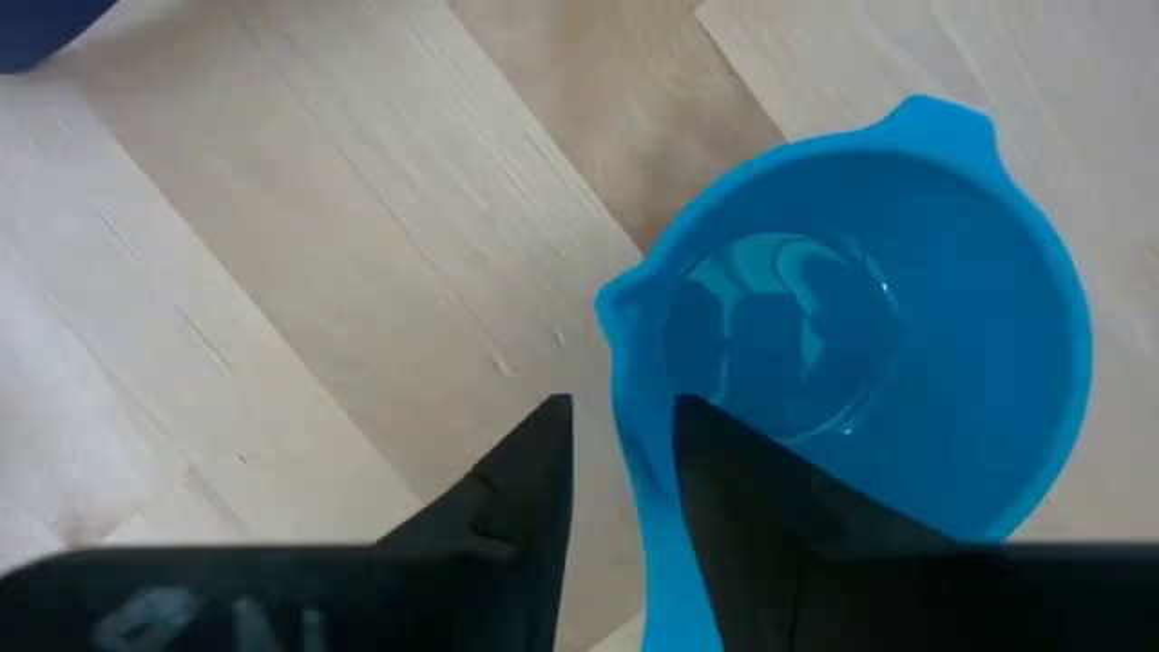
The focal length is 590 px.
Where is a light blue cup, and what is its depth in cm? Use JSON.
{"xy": [870, 345], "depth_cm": 15.2}
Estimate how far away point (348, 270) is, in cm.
16.3
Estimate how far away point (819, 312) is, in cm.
15.3
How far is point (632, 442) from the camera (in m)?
0.107
